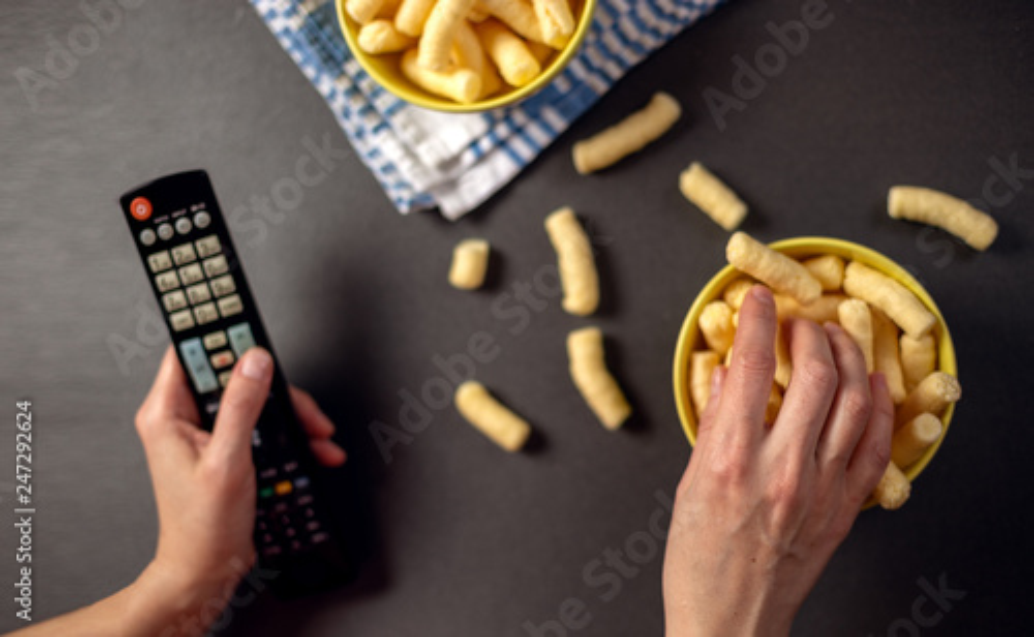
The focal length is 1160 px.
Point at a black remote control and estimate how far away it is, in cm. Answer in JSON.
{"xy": [211, 356], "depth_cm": 56.6}
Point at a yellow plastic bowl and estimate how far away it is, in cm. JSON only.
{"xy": [803, 253], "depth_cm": 54.0}
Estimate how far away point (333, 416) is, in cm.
61.2
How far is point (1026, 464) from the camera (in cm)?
57.3
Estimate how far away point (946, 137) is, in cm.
58.0
